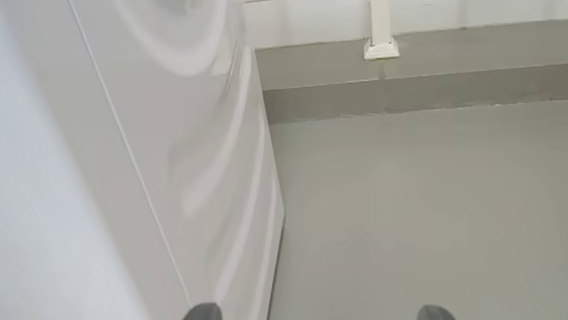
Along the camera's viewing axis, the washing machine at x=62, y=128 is 23.6 centimeters out.
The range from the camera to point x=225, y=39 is 54.0 centimeters.
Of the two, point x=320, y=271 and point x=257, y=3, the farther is point x=257, y=3.
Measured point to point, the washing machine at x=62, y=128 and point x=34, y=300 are 12.0 centimeters apart.
